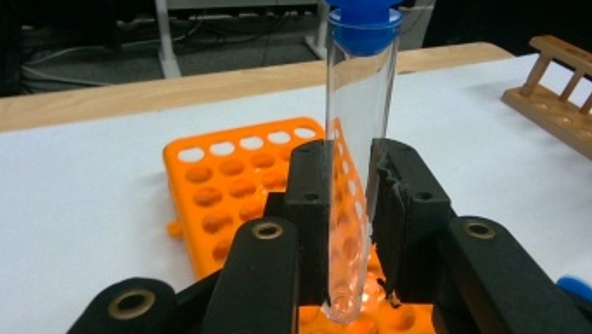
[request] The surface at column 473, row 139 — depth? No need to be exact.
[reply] Its depth is about 40 cm.
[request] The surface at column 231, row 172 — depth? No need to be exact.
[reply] Its depth is about 27 cm.
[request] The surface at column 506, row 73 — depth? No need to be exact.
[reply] Its depth is about 53 cm.
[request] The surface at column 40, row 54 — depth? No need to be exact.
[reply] Its depth is about 169 cm.
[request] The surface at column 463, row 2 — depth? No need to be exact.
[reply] Its depth is about 136 cm.
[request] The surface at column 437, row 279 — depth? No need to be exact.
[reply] Its depth is about 8 cm.
